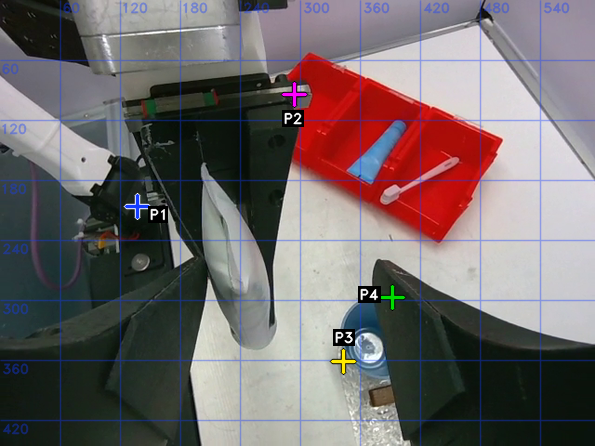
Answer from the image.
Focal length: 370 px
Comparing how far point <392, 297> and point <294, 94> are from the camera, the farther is point <294, 94>.
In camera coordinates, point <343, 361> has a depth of 510 mm.
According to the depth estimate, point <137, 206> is 563 mm from the camera.
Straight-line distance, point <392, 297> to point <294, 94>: 96 mm.
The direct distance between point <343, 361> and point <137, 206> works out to 384 mm.
